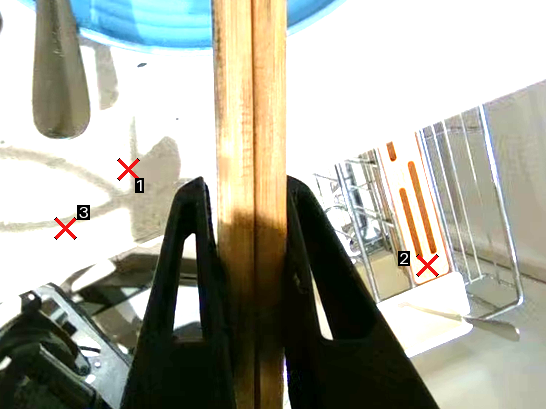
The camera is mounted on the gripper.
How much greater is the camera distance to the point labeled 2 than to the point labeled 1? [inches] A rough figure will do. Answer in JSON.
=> {"answer_in": 14}
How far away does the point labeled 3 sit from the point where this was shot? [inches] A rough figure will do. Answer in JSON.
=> {"answer_in": 8}
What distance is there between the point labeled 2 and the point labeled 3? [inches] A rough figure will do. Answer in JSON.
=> {"answer_in": 18}
